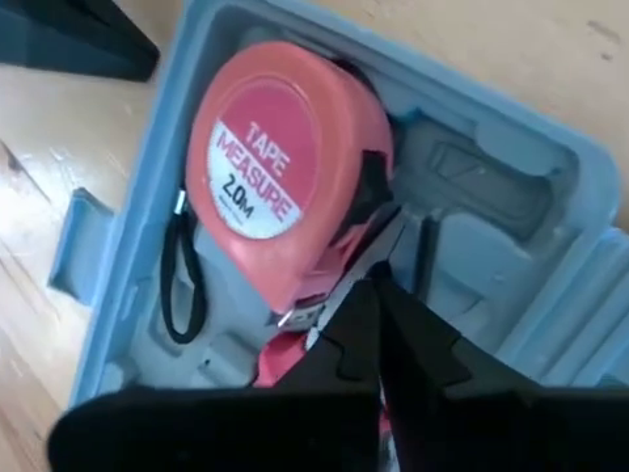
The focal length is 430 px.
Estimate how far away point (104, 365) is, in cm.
17.1
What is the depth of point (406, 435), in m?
0.077
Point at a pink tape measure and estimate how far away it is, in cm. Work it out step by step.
Position in the image: (290, 161)
Edge pixels: (228, 256), (344, 70)
Size in pixels = √((344 - 228)² + (256 - 70)²) = 219 px
True size ≈ 5.6 cm
Depth = focal length · true size / size in pixels = 430 · 5.6 / 219 = 11.0 cm
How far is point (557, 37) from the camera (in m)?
0.107
